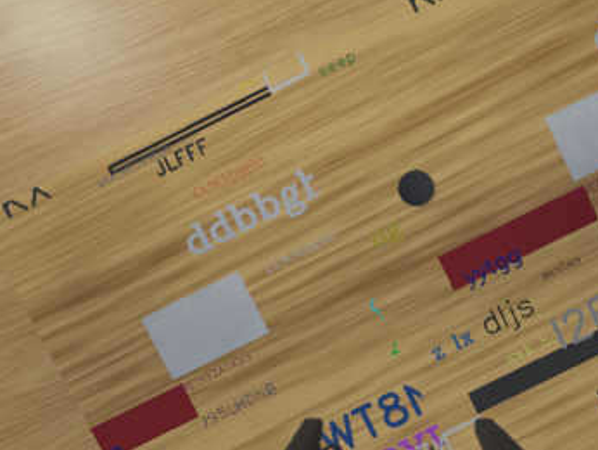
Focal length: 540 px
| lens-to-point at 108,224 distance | 13 inches. |
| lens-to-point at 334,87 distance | 12 inches. |
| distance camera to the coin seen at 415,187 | 12 inches. |
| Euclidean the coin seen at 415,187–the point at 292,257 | 3 inches. |
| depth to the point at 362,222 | 13 inches. |
